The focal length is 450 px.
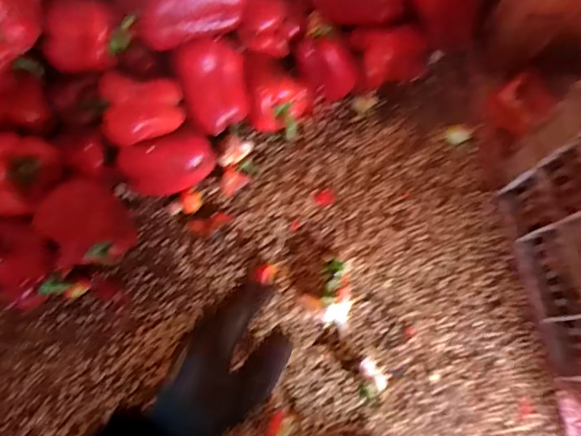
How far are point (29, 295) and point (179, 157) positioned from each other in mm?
240

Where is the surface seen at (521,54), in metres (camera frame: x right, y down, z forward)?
(0.294, -0.209, 0.579)

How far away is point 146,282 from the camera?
58.6cm

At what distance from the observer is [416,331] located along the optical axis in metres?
0.57

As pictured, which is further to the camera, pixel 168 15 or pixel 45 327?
pixel 45 327

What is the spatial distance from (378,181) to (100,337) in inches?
16.29

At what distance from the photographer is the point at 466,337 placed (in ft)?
1.87

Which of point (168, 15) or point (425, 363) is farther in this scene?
point (425, 363)

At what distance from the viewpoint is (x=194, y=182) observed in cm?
58.4

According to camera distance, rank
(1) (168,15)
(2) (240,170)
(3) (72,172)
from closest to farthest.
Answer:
(1) (168,15) < (3) (72,172) < (2) (240,170)

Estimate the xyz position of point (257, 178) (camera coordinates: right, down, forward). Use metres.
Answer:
(-0.045, -0.053, 0.612)

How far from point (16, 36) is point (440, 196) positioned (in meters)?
0.53

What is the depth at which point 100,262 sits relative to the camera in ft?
1.84

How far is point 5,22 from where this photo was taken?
1.452 feet

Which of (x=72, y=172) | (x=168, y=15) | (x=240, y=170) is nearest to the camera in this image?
(x=168, y=15)

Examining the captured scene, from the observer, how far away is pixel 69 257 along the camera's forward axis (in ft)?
1.79

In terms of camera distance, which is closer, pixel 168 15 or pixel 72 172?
pixel 168 15

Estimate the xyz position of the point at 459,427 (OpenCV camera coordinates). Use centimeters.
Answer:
(19.7, 24.4, 54.3)

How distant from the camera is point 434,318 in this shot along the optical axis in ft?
1.89

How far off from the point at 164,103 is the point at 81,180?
0.14 m

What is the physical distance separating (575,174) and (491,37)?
22.7 cm

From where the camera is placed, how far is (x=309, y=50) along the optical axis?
0.55 metres

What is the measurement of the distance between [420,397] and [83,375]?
16.25 inches
